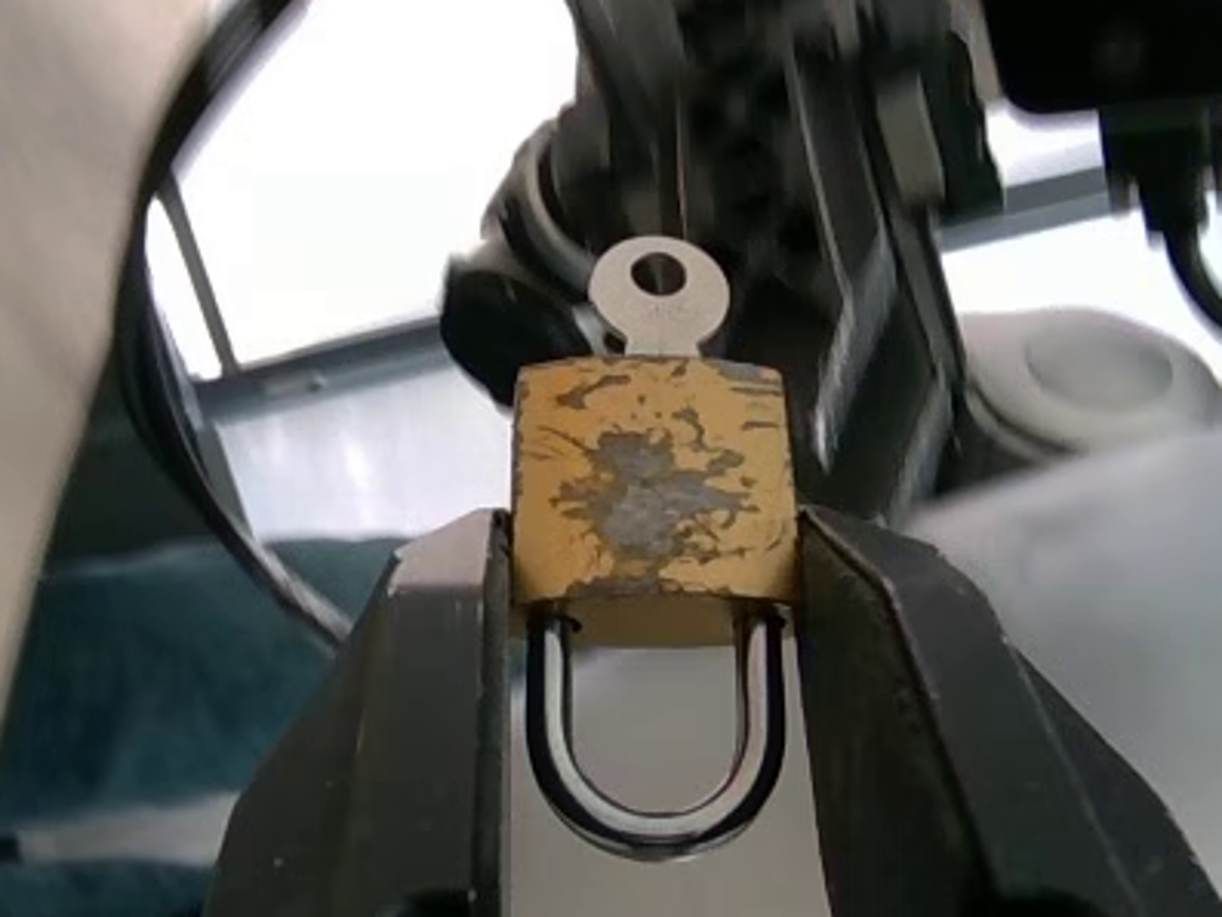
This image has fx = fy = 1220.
width of the brass padlock at column 654, row 463: 2.3 cm
the brass padlock at column 654, row 463 observed depth: 10.2 cm
